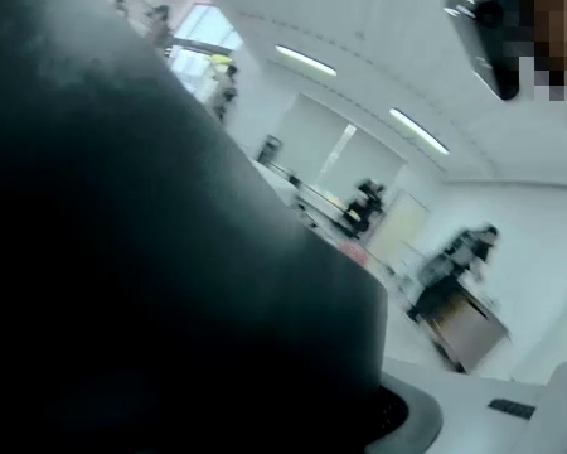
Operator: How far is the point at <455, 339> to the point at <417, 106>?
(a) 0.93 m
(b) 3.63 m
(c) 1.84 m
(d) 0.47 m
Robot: b
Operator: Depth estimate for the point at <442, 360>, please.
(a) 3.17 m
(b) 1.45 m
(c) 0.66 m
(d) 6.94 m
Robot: b
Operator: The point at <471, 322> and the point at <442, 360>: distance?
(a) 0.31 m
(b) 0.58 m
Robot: b
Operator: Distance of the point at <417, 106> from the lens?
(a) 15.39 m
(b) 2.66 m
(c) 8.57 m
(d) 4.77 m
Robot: b
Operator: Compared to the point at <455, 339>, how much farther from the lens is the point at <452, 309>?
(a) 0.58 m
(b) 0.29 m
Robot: b
